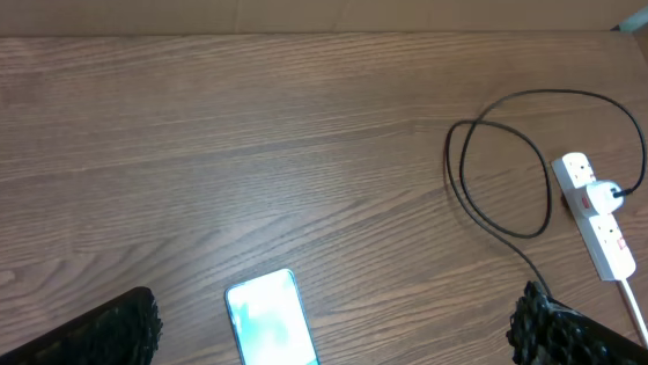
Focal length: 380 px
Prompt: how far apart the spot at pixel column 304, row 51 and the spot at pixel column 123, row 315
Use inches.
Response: 19.8 inches

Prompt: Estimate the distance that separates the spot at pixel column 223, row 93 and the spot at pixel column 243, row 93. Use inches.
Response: 1.0 inches

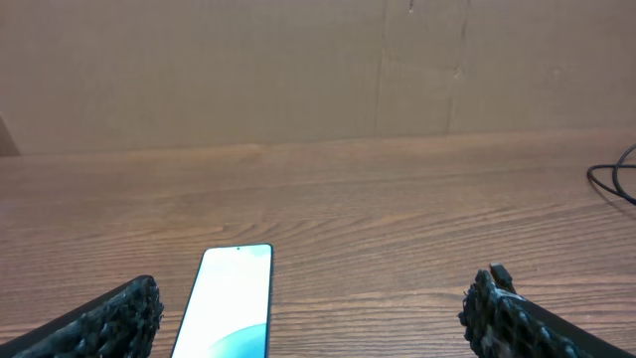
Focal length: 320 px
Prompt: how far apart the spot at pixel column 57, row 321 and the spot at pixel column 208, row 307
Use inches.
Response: 9.7 inches

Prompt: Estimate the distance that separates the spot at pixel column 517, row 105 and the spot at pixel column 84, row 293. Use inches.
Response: 29.4 inches

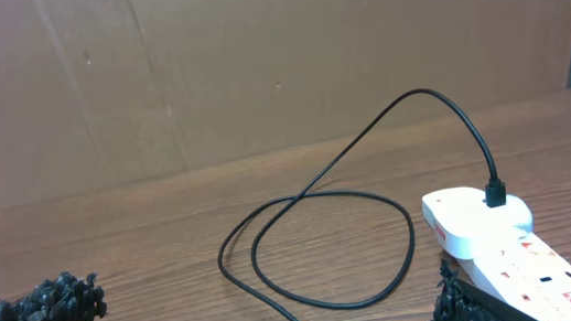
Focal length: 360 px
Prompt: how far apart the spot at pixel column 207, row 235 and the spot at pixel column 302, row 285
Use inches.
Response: 6.2 inches

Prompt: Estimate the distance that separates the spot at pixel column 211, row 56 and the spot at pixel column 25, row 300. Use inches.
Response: 21.4 inches

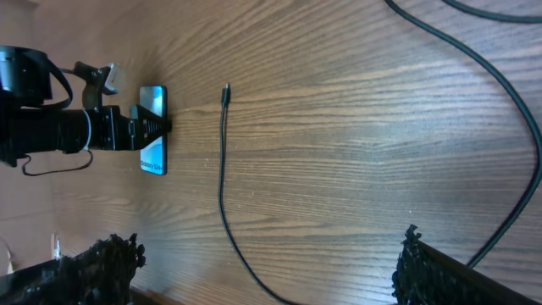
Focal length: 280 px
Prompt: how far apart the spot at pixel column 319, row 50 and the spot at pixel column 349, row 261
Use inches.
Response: 9.5 inches

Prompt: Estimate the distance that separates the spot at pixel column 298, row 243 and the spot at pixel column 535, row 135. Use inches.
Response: 9.9 inches

